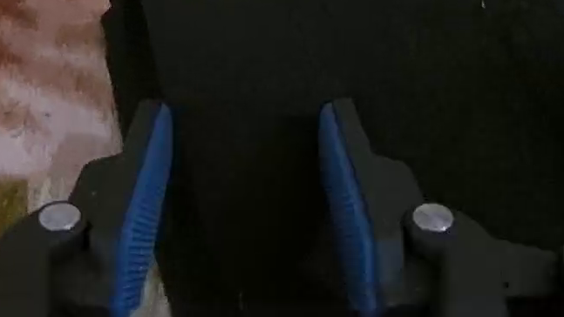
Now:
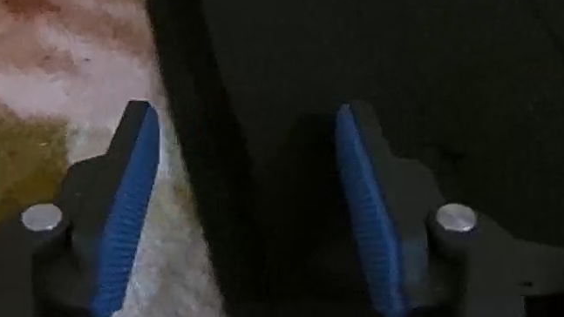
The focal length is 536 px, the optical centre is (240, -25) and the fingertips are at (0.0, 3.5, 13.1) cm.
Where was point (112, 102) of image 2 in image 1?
[75, 158]
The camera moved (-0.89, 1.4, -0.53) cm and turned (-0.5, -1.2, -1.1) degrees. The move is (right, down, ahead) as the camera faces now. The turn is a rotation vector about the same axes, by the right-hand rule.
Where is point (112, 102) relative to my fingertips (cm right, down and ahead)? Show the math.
In image 1: (75, 158)
Lens distortion: too large to triangulate
Depth by eye ≈ 14.8 cm
Right of the camera ≈ -3.7 cm
Down from the camera ≈ 3.7 cm
Offset = (right, down, depth) - fingertips = (-3.7, 3.7, 14.8) - (0.0, 3.5, 13.1) = (-3.7, 0.2, 1.7) cm
If I closed now, would that point be between the fingertips? no
